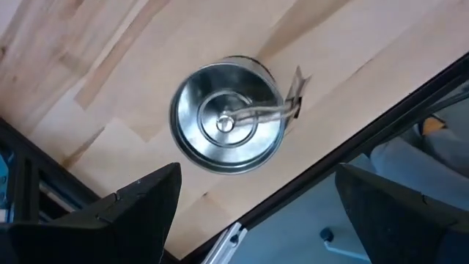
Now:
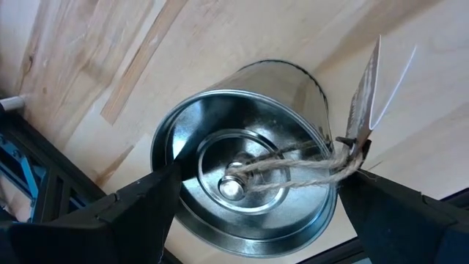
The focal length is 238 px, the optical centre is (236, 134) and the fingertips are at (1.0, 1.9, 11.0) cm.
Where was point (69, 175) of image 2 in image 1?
[37, 158]
